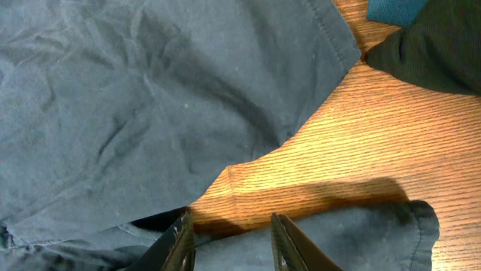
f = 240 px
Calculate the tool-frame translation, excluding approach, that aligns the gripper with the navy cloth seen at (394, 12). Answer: 100 millimeters right, 78 millimeters up.
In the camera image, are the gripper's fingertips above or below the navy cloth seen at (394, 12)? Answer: Below.
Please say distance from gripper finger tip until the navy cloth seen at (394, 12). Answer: Approx. 163 millimeters.
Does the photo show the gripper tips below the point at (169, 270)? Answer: No.
